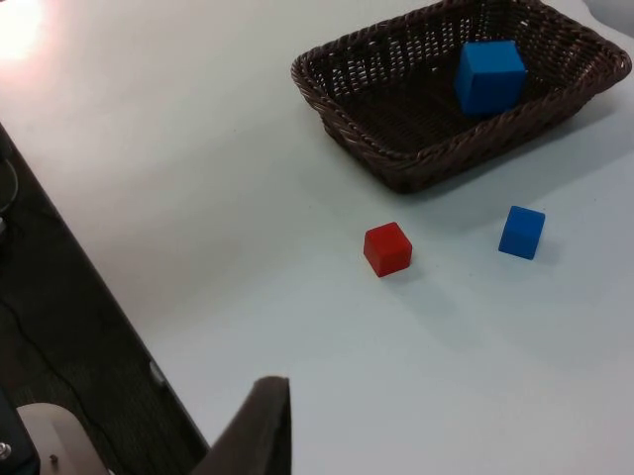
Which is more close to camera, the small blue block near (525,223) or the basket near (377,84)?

The small blue block.

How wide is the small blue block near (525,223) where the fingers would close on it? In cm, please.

Roughly 2.8 cm.

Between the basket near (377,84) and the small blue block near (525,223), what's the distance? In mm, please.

Roughly 237 mm.

